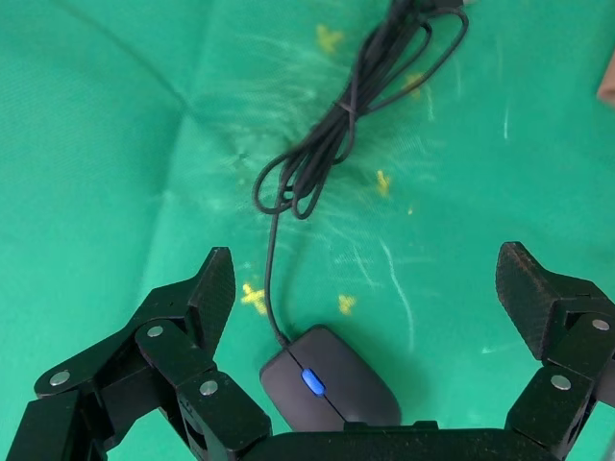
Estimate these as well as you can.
Compare the depth of the spot at pixel <88, 363> and the spot at pixel <456, 170>; which is closer to the camera?

The spot at pixel <88, 363>, it seems.

Depth reading at the mouse at <332, 388> (cm)? Roughly is fine.

The depth is 25 cm.

Which is more close to camera, the spot at pixel <119, 307> or the spot at pixel <533, 424>?

The closer one is the spot at pixel <533, 424>.

need distance the mouse at <332, 388> to the spot at pixel <535, 319>
Give it in cm. Roughly is fine.

16 cm

closest to cam between the spot at pixel <492, 218> and the spot at pixel <535, 319>?

The spot at pixel <535, 319>, I think.

